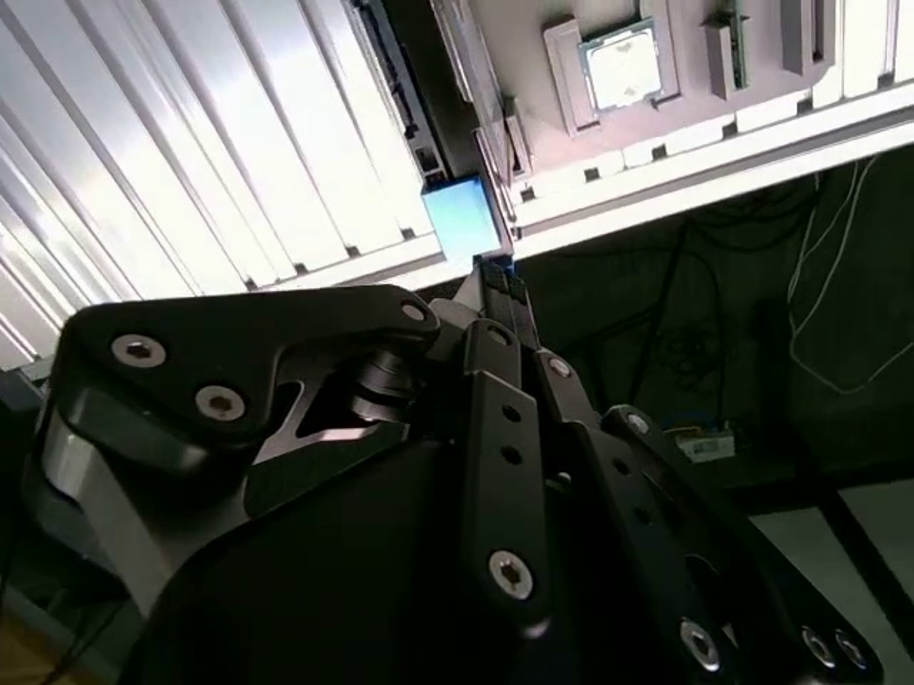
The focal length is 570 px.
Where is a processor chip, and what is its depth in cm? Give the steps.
Location: (620, 60)
Edges: (585, 75), (658, 58)
Size in pixels = sqrt((658 - 585)**2 + (75 - 58)**2) = 75 px
Actual size ~ 3.6 cm
Depth = focal length * actual size / size in pixels = 570 * 3.6 / 75 = 27.4 cm
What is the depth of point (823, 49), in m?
0.267
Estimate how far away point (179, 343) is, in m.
0.077
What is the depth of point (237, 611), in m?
0.056
